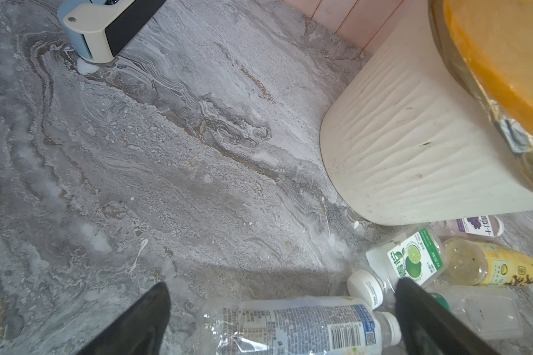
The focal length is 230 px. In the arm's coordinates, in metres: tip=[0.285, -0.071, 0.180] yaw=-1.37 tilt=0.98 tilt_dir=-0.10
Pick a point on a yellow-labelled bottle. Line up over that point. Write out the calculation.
Yellow-labelled bottle: pixel (483, 264)
Spot straight below the gripper: (213, 287)
Error right in the picture ~ 0.363 m
Error up in the picture ~ 0.022 m
Picture right, in the arm's axes = (cos(yaw), sin(yaw)) = (cos(-1.37), sin(-1.37)) = (0.199, -0.980)
Picture up, in the arm's axes = (-sin(yaw), cos(yaw)) = (0.980, 0.199)
Move = error right * picture right + error up * picture up = 0.363 * (0.199, -0.980) + 0.022 * (0.980, 0.199) = (0.094, -0.351) m
Goal = tip + move = (0.285, -0.071) + (0.094, -0.351) = (0.379, -0.422) m
Distance to move = sqrt(0.094**2 + (-0.351)**2) = 0.363 m
Lined up before moving (within 0.02 m)? 0.363 >= 0.02, so no
